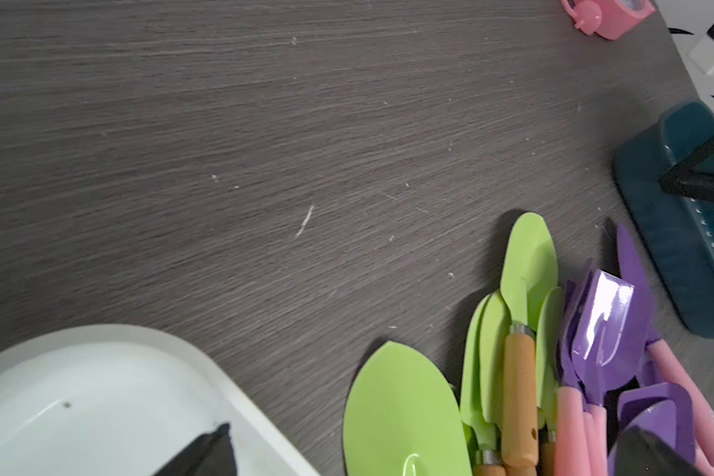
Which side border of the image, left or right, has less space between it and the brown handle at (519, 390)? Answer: right
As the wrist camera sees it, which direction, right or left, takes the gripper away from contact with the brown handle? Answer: left
